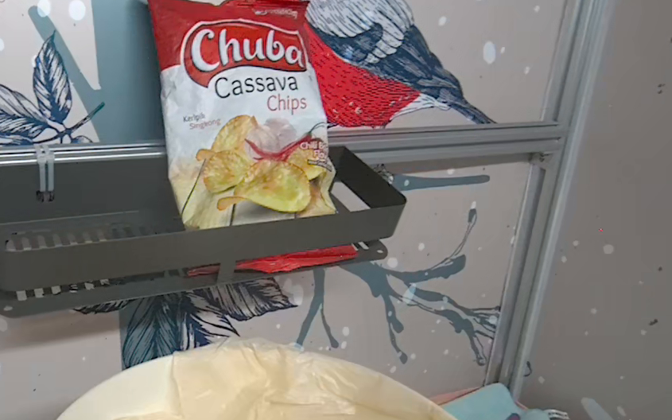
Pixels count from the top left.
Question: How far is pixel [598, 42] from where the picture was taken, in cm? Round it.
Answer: Close to 89cm.

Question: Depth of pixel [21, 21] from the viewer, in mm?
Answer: Close to 468mm.

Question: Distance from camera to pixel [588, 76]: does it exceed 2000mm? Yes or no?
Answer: no

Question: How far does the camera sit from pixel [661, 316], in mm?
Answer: Looks like 839mm.

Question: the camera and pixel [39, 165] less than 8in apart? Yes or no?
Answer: no

